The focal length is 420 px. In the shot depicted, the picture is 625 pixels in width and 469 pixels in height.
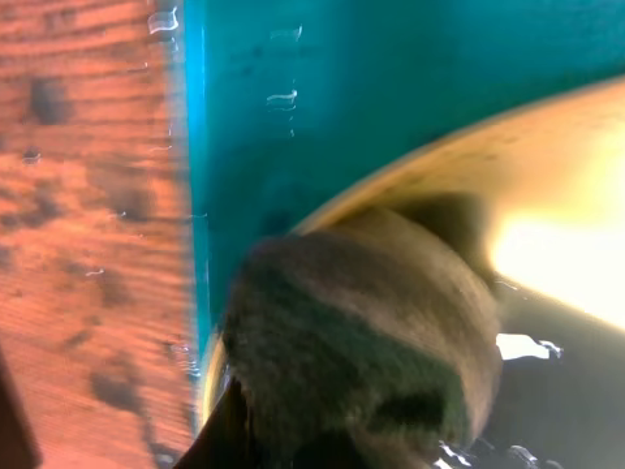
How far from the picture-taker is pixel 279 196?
0.096 meters

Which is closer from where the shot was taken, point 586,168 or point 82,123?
point 586,168

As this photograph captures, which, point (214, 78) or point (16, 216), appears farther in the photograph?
point (16, 216)

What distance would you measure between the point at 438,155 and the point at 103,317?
110 mm

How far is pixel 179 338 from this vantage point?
125mm

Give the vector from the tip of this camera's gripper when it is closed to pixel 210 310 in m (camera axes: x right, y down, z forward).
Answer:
(-0.019, -0.013, 0.022)

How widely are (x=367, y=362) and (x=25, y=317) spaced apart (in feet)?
0.430

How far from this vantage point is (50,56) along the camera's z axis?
93 millimetres

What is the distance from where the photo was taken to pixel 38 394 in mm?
162

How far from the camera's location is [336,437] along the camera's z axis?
63mm

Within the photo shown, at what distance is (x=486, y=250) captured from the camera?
0.087 meters

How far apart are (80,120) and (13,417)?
0.145 m

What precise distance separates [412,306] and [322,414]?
0.083ft

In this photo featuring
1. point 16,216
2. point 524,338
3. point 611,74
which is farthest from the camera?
point 16,216

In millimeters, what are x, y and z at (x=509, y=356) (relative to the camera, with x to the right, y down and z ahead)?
(42, 26, 95)

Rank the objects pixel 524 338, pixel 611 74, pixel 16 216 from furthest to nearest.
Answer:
pixel 16 216, pixel 524 338, pixel 611 74

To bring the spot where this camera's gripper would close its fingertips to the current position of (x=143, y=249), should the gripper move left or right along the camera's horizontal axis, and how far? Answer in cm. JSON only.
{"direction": "left", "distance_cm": 3.6}

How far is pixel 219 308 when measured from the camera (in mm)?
115

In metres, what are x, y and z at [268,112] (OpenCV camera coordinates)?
(-0.009, -0.025, 0.088)

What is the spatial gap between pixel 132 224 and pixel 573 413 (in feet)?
0.383

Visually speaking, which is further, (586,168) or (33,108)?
(33,108)

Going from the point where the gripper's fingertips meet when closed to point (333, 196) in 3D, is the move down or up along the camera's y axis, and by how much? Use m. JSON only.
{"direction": "up", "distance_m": 0.042}

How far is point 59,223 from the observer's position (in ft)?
0.381

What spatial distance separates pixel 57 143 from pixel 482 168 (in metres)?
0.100

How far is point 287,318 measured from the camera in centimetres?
7.6

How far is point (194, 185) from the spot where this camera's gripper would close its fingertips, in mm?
50

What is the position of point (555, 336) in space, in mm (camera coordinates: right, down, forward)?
(50, 21, 92)
